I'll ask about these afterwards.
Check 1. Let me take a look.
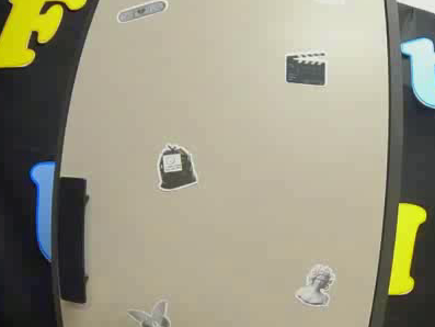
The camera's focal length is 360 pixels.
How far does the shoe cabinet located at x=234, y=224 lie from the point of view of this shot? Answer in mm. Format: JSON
{"estimate_mm": 375}
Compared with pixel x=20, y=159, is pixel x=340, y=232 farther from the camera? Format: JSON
{"estimate": false}
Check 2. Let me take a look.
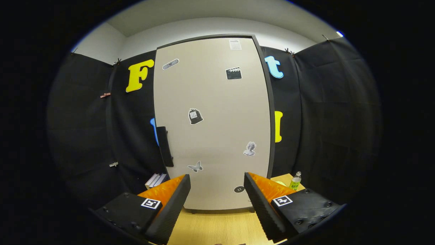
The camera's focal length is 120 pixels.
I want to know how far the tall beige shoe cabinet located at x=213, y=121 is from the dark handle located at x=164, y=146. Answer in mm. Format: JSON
{"estimate_mm": 173}
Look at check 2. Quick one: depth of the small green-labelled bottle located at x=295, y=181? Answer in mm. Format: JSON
{"estimate_mm": 489}
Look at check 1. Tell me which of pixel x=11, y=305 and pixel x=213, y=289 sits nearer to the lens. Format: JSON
{"estimate": "pixel x=213, y=289"}
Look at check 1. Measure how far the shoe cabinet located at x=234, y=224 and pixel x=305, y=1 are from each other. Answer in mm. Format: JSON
{"estimate_mm": 323}
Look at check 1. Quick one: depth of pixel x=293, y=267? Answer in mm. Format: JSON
{"estimate_mm": 365}
